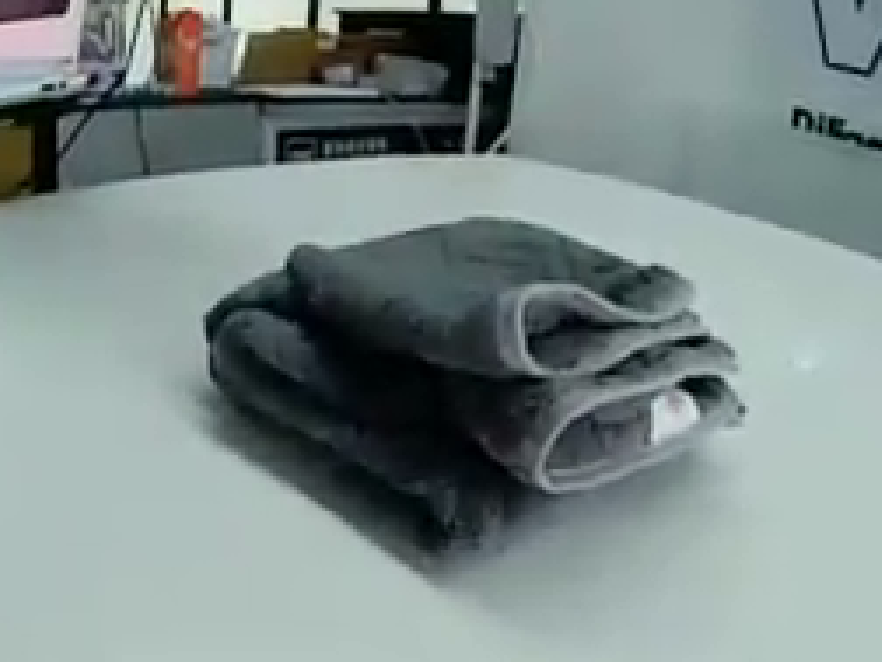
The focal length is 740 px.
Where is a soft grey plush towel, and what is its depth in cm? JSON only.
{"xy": [495, 299], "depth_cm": 23.6}
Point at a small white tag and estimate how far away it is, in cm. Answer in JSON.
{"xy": [673, 411], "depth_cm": 27.2}
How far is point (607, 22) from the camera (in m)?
2.479
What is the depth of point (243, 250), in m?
0.578
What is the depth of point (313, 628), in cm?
21.1
